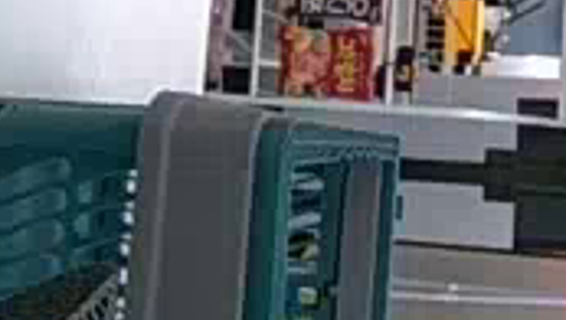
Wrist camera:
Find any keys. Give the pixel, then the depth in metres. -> I'd need a view that shows the keys, and this one doesn't.
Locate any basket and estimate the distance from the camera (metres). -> (197, 318), 0.27 meters
